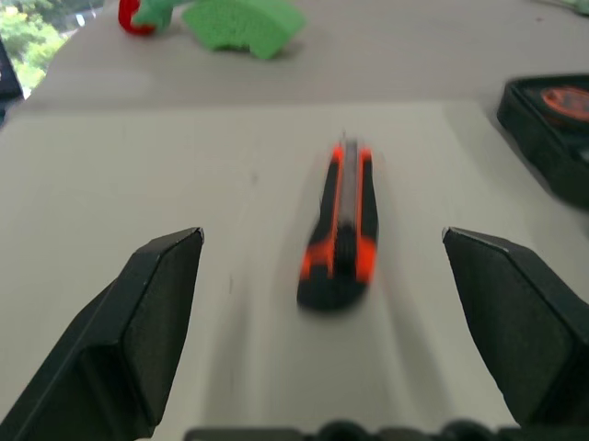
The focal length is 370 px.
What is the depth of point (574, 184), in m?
0.214
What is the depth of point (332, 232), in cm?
18.6
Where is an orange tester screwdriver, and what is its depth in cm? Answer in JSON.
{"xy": [340, 254], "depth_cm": 17.3}
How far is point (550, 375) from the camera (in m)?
0.063
